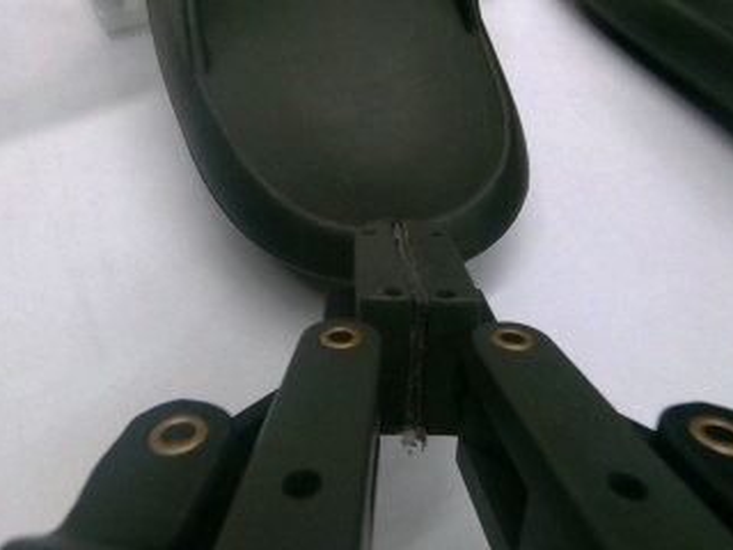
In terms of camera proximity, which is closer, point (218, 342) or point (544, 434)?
point (544, 434)

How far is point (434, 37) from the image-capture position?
16.8 centimetres

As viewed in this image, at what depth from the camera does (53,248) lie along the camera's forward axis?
0.442 feet

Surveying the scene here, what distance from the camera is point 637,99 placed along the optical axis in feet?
0.590

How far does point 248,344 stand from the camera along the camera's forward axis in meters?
0.122

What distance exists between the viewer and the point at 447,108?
0.494ft

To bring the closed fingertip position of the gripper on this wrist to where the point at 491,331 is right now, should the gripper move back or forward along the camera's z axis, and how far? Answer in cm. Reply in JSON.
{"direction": "back", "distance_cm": 3.5}

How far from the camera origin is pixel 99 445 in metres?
0.109

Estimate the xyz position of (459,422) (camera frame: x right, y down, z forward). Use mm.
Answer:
(16, 25, 84)

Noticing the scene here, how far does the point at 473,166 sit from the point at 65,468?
0.121m

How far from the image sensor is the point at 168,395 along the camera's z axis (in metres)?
0.115

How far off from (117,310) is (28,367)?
0.077 ft

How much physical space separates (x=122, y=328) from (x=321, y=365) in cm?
7.6

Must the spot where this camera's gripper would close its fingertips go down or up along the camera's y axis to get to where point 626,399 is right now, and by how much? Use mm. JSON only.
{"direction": "down", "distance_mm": 24}

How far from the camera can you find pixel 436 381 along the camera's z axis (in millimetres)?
83

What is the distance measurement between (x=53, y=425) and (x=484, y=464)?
0.095 m

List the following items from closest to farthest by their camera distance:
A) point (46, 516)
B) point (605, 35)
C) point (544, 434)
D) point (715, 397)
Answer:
point (544, 434), point (46, 516), point (715, 397), point (605, 35)

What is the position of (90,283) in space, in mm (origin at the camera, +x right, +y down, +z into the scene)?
(-73, 2, 129)

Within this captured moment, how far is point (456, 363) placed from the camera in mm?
82

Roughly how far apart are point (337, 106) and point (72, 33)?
0.117 meters

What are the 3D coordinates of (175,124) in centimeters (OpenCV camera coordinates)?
(-6.3, -4.9, 16.2)

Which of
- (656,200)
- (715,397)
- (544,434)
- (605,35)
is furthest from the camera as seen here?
(605,35)

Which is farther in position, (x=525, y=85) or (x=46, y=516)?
(x=525, y=85)

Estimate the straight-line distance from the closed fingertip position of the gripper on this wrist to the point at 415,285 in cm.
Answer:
2.7

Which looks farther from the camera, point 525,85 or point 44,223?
point 525,85

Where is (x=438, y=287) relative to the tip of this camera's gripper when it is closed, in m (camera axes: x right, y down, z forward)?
(0.003, -0.004, -0.028)

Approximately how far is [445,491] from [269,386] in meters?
0.046
